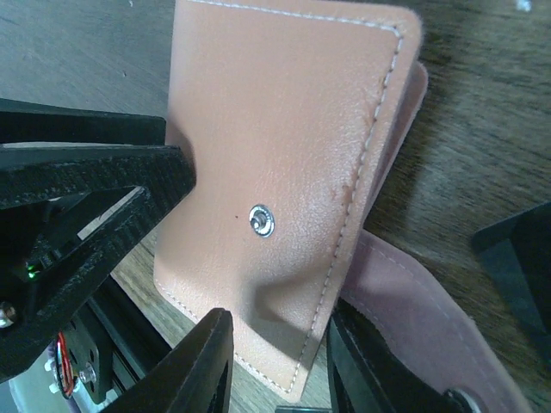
The camera depth at pixel (x=16, y=81) is 25.2 centimeters.
By my estimate, pixel (x=159, y=20) is 12.6 centimeters from the camera.
The distance between the lens and pixel (x=52, y=331) is 9.8 centimeters.
The distance between the lens and pixel (x=508, y=250) is 6.7 centimeters.
The camera depth at pixel (x=131, y=78) is 14.7 centimeters.
